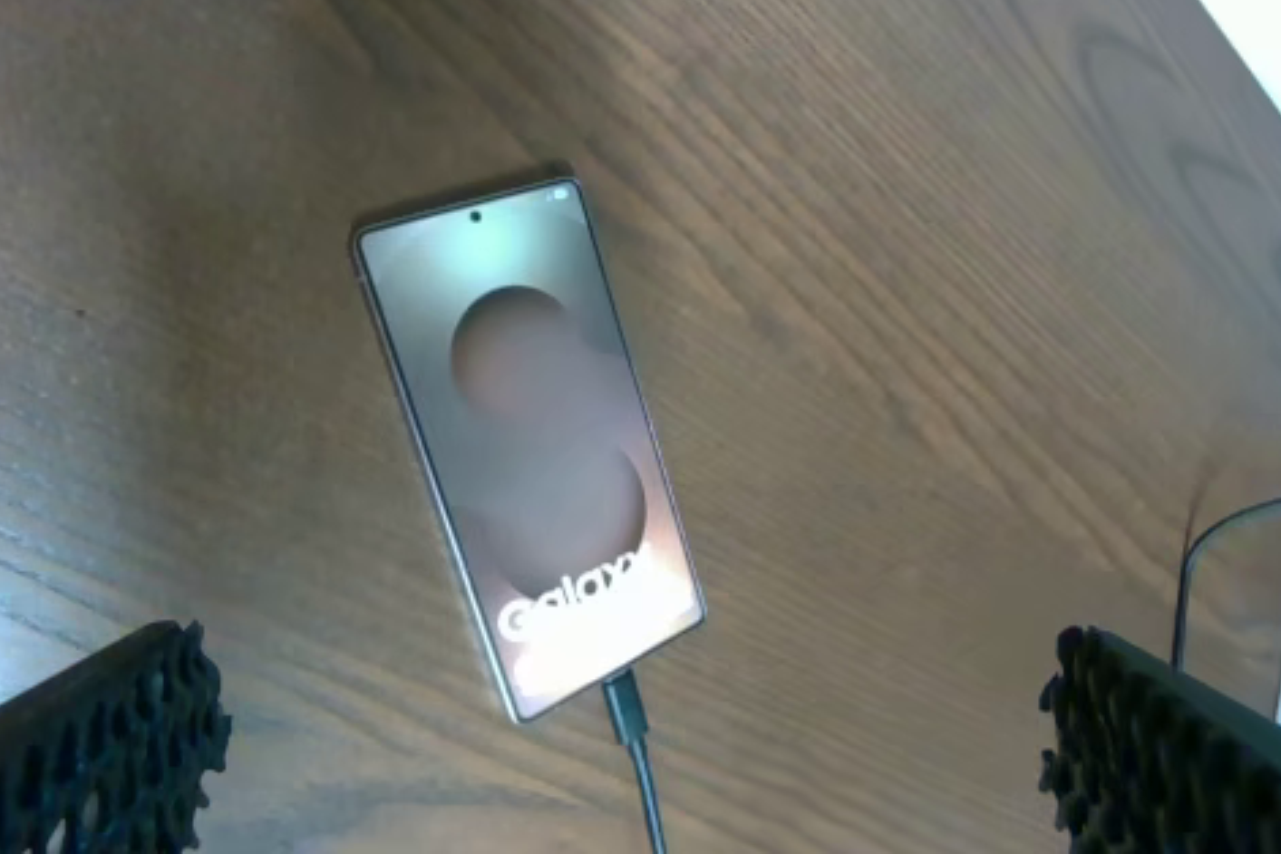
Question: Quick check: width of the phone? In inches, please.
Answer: 3.0 in.

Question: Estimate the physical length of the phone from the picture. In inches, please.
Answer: 6.3 in.

